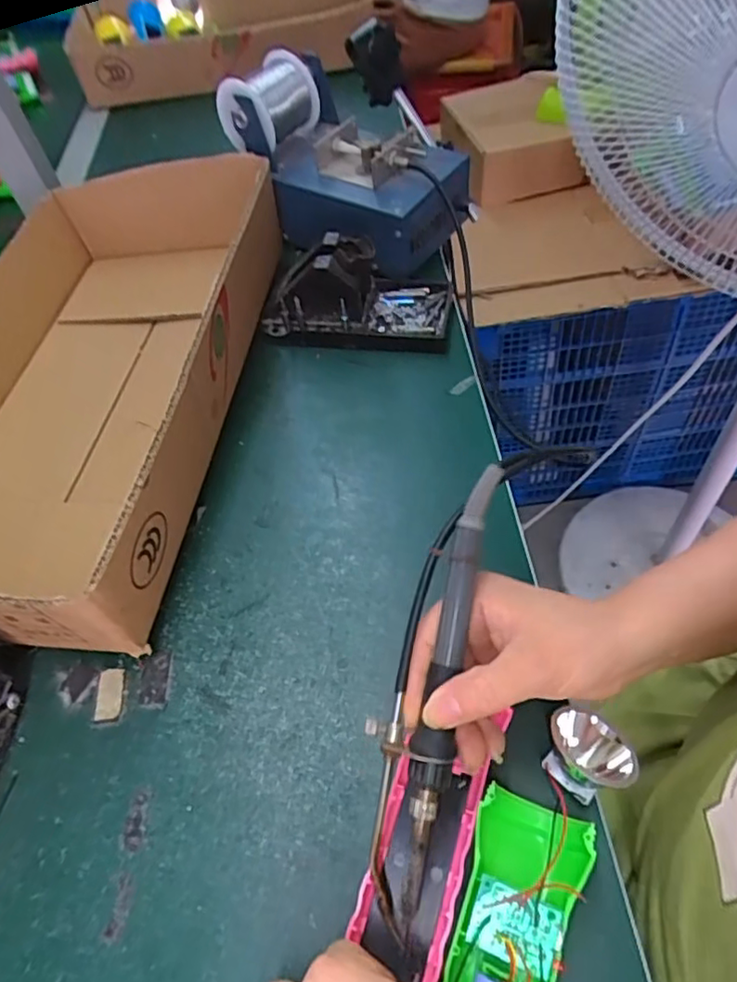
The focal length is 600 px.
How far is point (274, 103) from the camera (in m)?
0.512
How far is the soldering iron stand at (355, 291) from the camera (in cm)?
50.2
